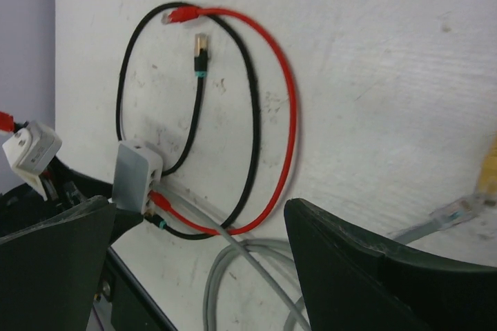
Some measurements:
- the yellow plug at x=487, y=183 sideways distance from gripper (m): 0.164 to the right
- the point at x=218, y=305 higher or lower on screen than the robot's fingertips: lower
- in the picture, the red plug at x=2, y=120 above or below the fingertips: above
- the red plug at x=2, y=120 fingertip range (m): 0.252
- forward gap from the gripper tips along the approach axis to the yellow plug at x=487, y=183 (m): 0.018
